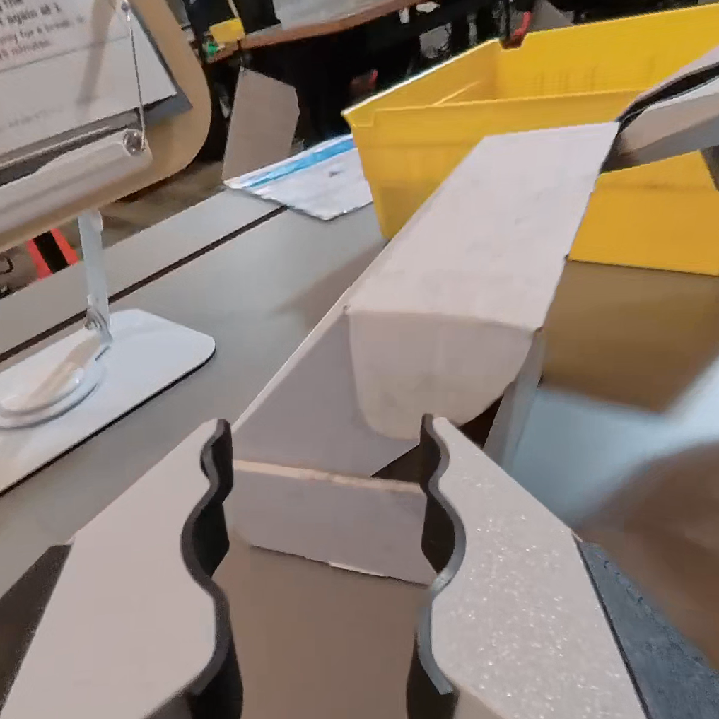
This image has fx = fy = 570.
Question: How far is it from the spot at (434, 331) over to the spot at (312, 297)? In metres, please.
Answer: around 0.331 meters

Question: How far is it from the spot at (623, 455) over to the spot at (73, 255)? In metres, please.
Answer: around 3.346 meters

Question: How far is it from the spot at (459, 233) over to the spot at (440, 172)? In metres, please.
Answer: around 0.293 meters

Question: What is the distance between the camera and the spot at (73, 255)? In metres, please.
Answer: around 3.120 meters

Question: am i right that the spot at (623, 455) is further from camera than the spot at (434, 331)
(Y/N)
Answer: Y

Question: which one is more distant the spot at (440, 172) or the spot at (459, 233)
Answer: the spot at (440, 172)

